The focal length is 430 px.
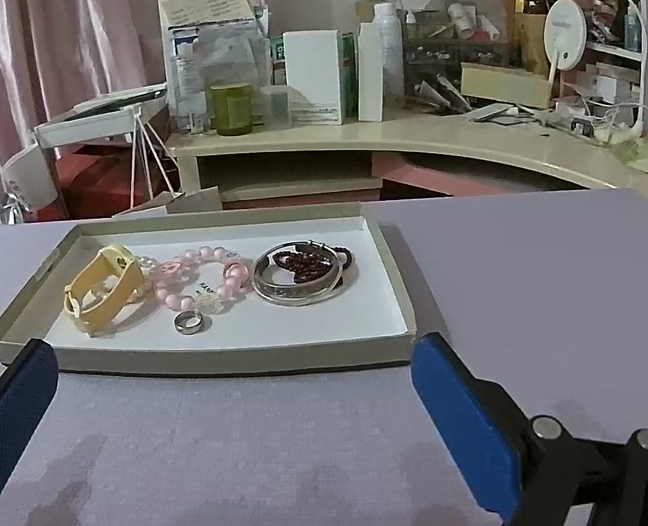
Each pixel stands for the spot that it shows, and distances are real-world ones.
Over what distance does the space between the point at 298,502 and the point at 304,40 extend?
2.522 feet

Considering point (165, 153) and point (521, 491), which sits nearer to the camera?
point (521, 491)

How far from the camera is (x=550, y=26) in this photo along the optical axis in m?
0.805

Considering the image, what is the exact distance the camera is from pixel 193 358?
9.64 inches

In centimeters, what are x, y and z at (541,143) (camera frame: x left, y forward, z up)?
(-42.0, 70.6, 20.5)

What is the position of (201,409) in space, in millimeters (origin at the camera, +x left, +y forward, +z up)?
(70, 238, -90)

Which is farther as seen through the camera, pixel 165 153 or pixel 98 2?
pixel 98 2

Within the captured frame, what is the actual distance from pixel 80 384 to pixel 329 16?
3.516 ft

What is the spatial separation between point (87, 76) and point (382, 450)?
1149 mm

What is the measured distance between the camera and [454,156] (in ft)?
2.520

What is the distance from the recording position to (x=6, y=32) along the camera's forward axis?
740 millimetres

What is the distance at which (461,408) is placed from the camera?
90 mm

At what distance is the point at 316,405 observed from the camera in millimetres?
243

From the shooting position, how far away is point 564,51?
30.62 inches

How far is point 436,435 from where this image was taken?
0.725ft

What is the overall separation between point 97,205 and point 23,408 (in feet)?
2.482

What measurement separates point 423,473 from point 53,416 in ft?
0.726

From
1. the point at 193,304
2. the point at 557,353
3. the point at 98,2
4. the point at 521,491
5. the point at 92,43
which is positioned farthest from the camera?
the point at 92,43

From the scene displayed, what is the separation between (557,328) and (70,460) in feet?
1.100

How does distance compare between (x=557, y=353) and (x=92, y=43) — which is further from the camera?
(x=92, y=43)

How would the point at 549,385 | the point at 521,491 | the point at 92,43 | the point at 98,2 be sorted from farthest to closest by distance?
the point at 92,43 → the point at 98,2 → the point at 549,385 → the point at 521,491

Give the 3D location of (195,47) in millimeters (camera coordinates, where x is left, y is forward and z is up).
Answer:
(233, 708, 410)

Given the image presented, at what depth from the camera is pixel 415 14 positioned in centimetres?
89.2
